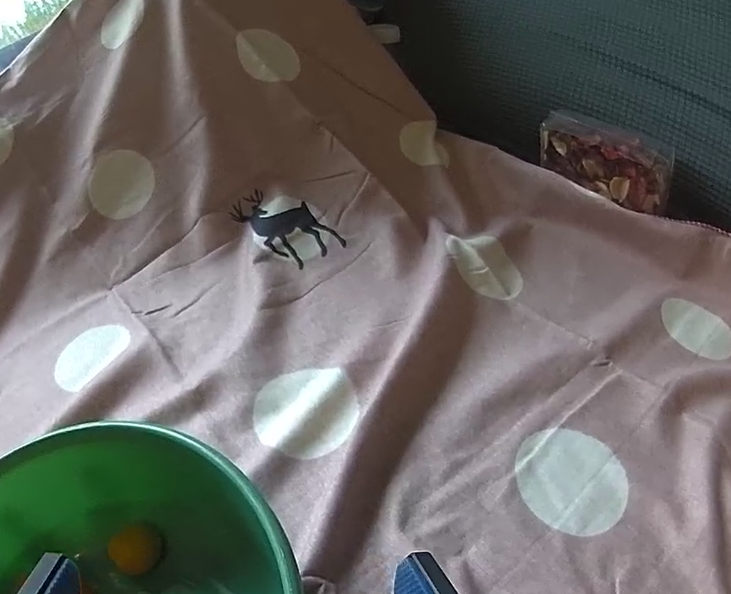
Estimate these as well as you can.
Q1. camera to the spot at pixel (x=184, y=361) distance pls
1) 340 mm
2) 239 mm
A1. 1

Q2. Need to know if the spot at pixel (x=537, y=299) is further from the camera than the spot at pixel (x=268, y=166).
1) No
2) Yes
A2. 1

Q3. distance camera the spot at pixel (x=38, y=291)
1) 196 mm
2) 93 mm
3) 415 mm
4) 878 mm
A3. 3

Q4. depth of the spot at pixel (x=502, y=299)
1) 210 mm
2) 382 mm
3) 116 mm
A4. 2

